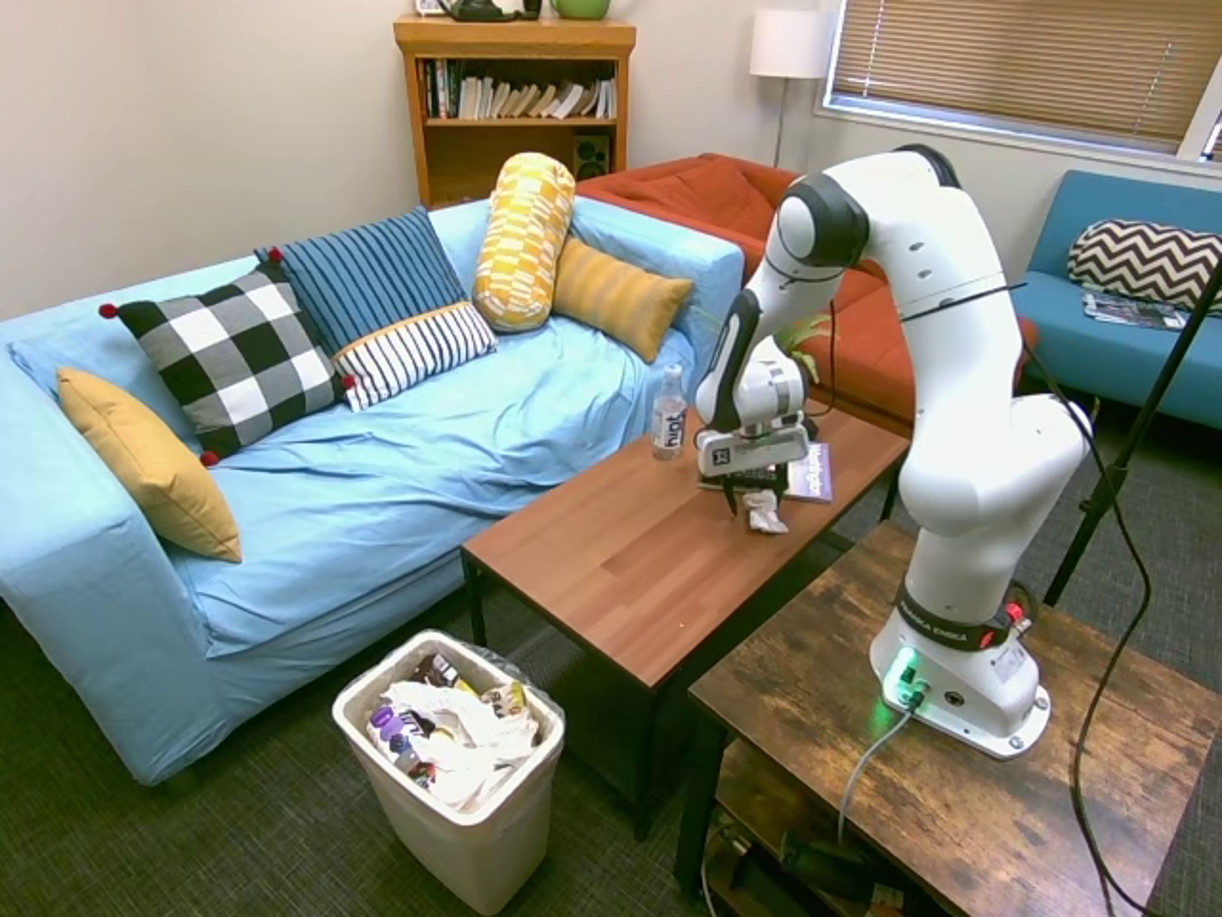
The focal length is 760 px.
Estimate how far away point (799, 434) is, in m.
1.341
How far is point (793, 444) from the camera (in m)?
1.350
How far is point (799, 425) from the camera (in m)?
1.327
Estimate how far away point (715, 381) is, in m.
1.155
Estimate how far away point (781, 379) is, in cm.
117.7
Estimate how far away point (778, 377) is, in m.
1.177
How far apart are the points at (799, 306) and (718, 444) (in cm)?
36.1
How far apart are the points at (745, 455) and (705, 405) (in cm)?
20.4
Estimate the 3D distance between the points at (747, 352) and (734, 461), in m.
0.312
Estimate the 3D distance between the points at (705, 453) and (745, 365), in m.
0.268
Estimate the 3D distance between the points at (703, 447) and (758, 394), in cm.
19.4
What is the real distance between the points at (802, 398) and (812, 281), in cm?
24.4
